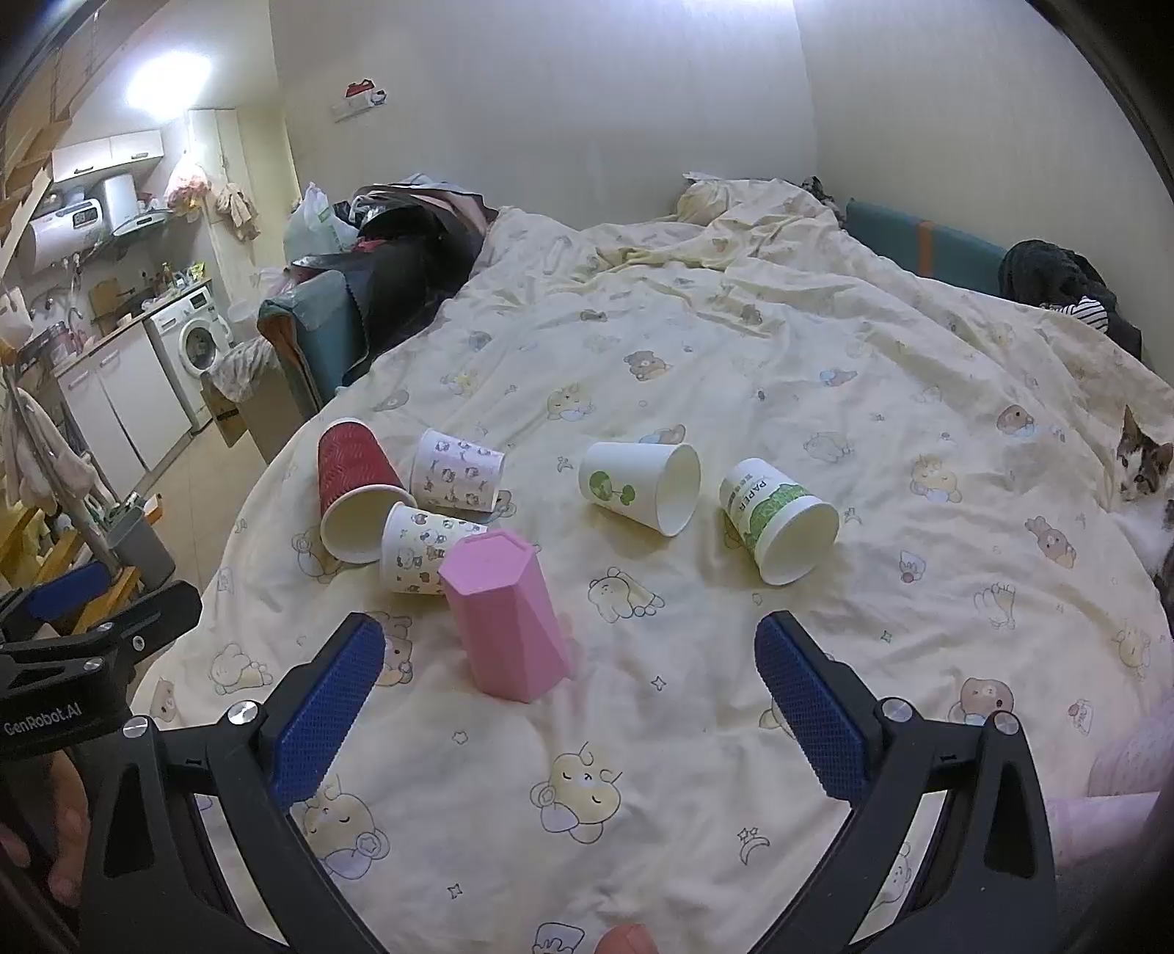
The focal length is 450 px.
If the paper cup near (x=784, y=525) is towed to the right on screen, is it being pulled toward the pink hexagonal cup near (x=495, y=588)? Answer: no
To get the paper cup near (x=784, y=525) more centred, should the arm rotate the camera a bit left? Answer: no
